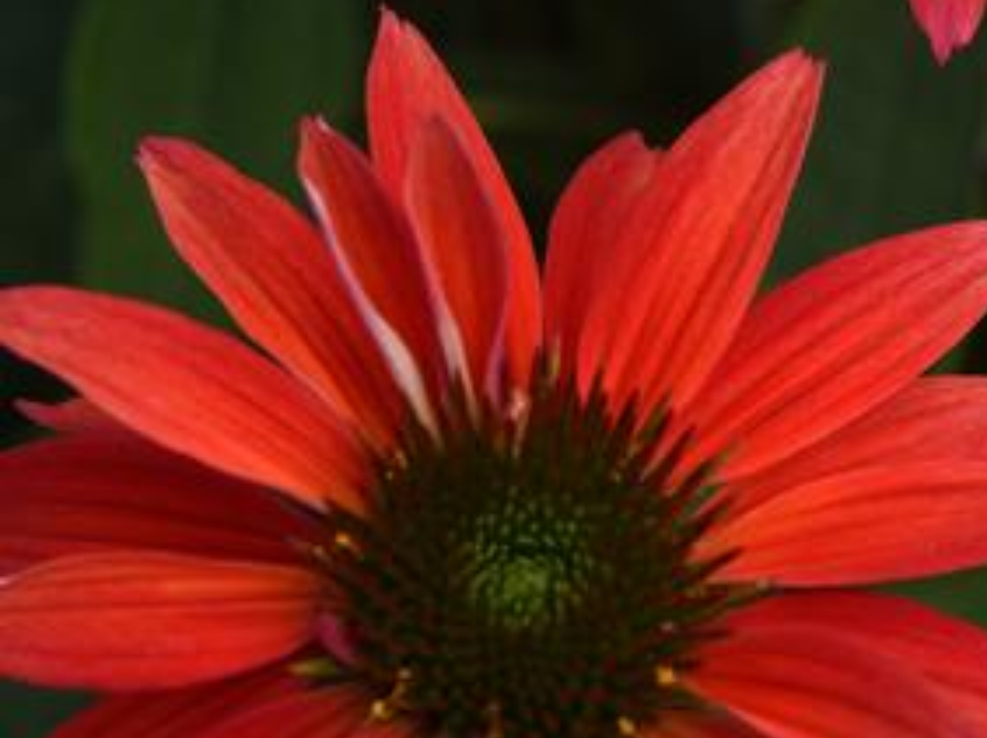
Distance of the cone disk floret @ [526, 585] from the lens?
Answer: 35.7 cm
